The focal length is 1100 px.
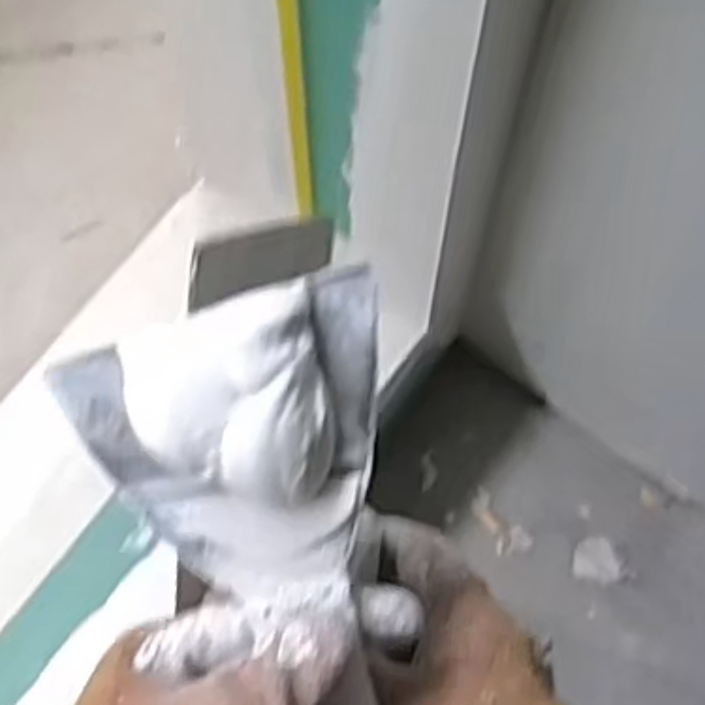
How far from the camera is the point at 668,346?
1.573 m

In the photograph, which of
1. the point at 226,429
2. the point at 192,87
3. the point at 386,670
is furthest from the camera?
the point at 192,87

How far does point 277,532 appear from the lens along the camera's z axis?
1.280 ft

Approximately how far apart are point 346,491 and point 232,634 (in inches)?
2.68

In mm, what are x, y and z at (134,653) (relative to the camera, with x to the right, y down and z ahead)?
(-79, 109, 393)

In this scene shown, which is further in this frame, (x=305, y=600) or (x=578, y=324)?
(x=578, y=324)

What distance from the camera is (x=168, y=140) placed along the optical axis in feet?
5.963

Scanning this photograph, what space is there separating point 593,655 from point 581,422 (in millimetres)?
336

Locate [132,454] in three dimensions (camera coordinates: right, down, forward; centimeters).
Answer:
(-7.8, 3.6, 39.0)

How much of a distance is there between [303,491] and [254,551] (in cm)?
3.3

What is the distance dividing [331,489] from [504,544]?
1.253 meters

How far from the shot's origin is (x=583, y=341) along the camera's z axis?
5.265 ft

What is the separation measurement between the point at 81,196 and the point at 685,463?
103.4 centimetres

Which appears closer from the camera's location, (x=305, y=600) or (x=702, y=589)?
(x=305, y=600)

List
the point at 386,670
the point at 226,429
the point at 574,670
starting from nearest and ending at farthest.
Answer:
1. the point at 226,429
2. the point at 386,670
3. the point at 574,670

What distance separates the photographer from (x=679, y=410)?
158.4cm

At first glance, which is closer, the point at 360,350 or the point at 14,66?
the point at 360,350

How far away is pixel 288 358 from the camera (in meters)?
0.371

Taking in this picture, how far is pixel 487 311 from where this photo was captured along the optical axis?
1605 millimetres

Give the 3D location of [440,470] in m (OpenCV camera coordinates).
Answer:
(0.131, 0.176, 1.621)

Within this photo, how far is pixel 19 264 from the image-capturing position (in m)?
1.762

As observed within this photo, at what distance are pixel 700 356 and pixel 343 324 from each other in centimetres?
127.3

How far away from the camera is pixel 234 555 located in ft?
1.287
